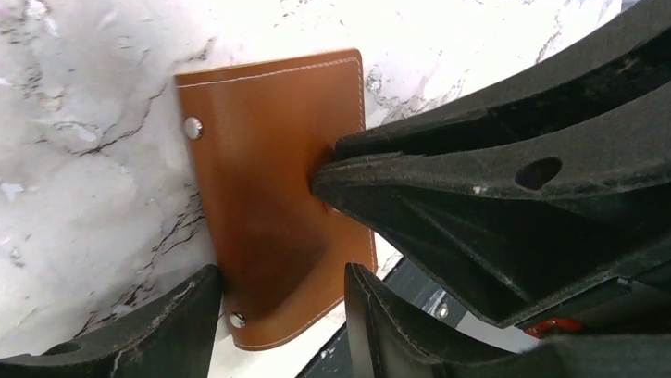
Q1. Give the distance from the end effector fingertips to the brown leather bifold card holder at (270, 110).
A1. about 5.8 centimetres

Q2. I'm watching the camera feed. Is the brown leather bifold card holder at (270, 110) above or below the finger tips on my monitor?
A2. above

